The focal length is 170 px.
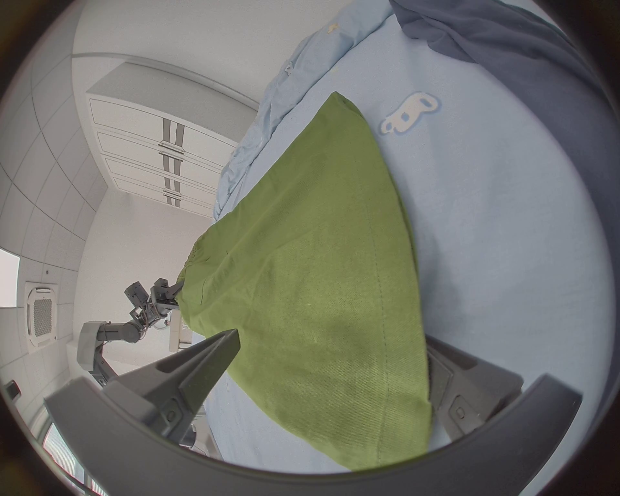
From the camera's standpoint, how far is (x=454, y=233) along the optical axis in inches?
2.43

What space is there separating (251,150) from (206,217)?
2.212m

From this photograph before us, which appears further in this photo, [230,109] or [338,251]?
[230,109]

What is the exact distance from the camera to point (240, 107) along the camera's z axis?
1110 mm

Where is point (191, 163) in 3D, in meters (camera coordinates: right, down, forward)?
(-1.068, -0.772, 1.218)

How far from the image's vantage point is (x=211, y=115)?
0.941m

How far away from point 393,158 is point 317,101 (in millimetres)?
249

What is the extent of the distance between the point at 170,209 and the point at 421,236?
2.874 m

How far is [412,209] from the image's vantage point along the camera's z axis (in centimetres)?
8.1

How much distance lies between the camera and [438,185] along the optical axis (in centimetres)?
7.1

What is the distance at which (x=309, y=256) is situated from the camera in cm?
12.5

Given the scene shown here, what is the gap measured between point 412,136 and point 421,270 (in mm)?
88

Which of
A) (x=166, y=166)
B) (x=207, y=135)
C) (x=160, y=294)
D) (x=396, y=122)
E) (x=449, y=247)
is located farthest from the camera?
(x=166, y=166)

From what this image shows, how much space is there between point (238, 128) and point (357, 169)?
1428 mm

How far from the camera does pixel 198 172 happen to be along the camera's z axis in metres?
1.342

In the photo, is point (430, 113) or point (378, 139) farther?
point (378, 139)

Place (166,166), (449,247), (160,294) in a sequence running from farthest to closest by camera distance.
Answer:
(166,166) > (160,294) > (449,247)

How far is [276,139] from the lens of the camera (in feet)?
1.208

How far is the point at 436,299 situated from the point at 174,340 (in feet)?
12.648

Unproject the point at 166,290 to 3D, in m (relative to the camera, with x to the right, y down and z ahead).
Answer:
(-0.401, 0.116, 0.372)

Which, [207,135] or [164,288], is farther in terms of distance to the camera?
[207,135]

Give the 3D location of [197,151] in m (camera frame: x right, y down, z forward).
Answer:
(-0.922, -0.799, 1.095)

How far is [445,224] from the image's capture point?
0.216 ft
